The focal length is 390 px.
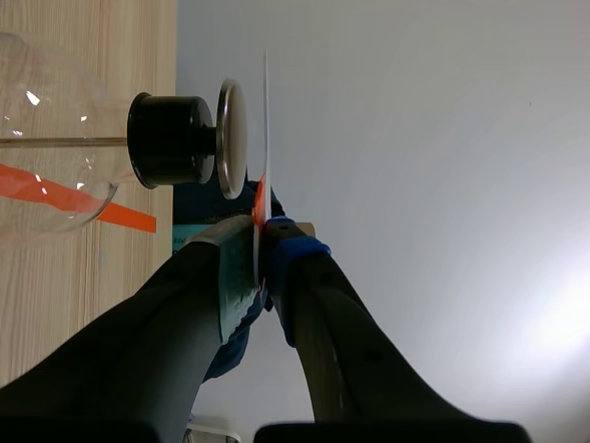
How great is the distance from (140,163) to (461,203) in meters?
1.25

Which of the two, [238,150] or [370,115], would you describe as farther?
[370,115]

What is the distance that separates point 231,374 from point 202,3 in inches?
61.58

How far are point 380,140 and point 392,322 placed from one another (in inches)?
32.18

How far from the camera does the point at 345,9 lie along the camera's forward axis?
0.94 m

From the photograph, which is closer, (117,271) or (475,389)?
(117,271)

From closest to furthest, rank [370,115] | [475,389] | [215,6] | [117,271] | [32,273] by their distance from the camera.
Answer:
1. [32,273]
2. [117,271]
3. [215,6]
4. [370,115]
5. [475,389]

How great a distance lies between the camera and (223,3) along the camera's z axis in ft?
3.09

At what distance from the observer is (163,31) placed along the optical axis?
51.3 centimetres

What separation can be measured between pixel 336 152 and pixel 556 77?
0.62 meters

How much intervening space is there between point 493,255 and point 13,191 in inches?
56.38

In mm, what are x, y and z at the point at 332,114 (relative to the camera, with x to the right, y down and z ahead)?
(103, -298, 1093)

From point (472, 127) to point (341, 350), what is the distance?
1.19m

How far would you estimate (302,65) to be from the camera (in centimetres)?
102.1

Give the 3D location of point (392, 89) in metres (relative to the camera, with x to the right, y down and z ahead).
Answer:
(0.262, -0.356, 1.053)

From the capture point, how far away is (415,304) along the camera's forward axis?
1537 mm

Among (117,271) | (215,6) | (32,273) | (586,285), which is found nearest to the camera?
(32,273)

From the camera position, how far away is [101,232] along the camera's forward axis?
1.162 feet

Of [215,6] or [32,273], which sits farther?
[215,6]

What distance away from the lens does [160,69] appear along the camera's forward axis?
0.50m

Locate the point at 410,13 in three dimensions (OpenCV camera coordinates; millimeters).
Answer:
(281, -508, 946)

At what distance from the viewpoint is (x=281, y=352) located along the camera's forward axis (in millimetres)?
1751

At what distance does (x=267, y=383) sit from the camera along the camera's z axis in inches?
75.52
